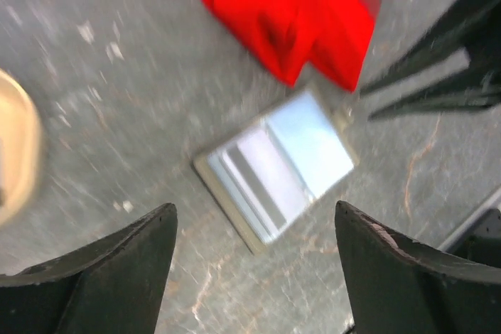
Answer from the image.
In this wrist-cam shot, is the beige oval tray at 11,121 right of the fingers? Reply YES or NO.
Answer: NO.
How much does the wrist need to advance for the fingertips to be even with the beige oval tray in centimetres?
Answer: 8.1 centimeters in the pointing direction.
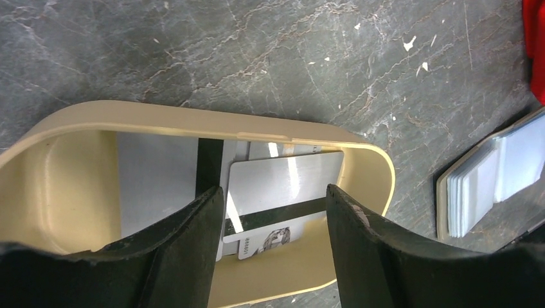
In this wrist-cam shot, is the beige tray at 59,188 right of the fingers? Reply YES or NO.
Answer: NO.
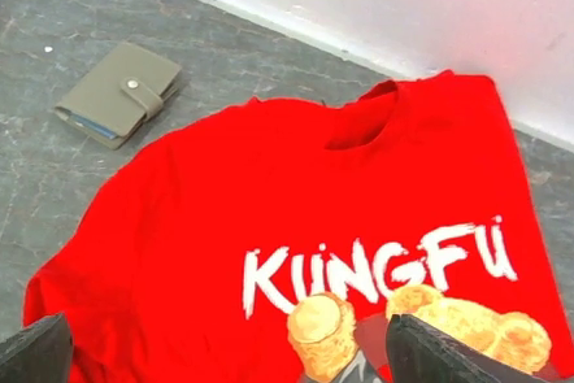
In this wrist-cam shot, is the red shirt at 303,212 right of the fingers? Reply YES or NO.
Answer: YES.
